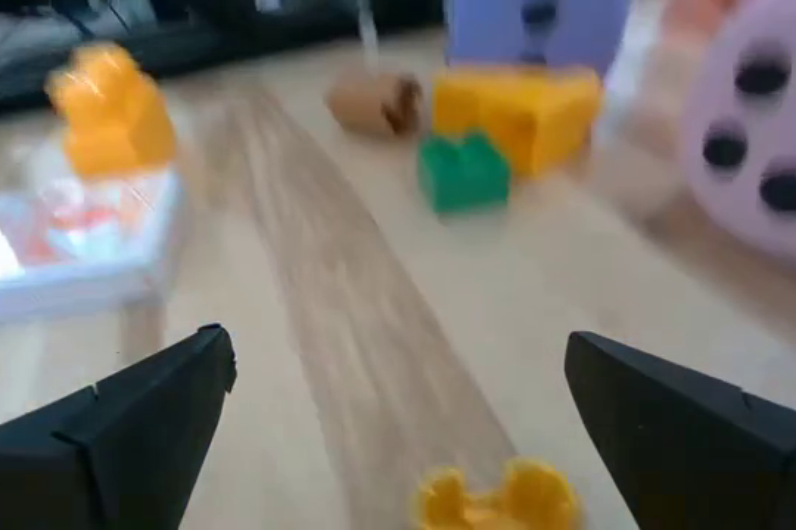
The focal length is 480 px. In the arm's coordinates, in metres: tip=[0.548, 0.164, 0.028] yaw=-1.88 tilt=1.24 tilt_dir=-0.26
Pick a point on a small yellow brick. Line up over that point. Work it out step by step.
Small yellow brick: pixel (501, 495)
Where the gripper would land: (413, 435)
Gap right in the image ≈ 0.018 m
Gap up in the image ≈ -0.024 m
Image right, in the arm's axes = (cos(yaw), sin(yaw)) = (cos(-1.88), sin(-1.88)) = (-0.304, -0.953)
Image up, in the arm's axes = (-sin(yaw), cos(yaw)) = (0.953, -0.304)
Move = gap right · image right + gap up · image up = 0.018 · (-0.304, -0.953) + (-0.024) · (0.953, -0.304) = (-0.028, -0.010) m
Goal = tip + move = (0.548, 0.164) + (-0.028, -0.010) = (0.520, 0.154) m
Length of the move = √((-0.028)² + (-0.010)²) = 0.030 m
Lined up before the move (within 0.02 m)? 0.030 ≥ 0.02, so no
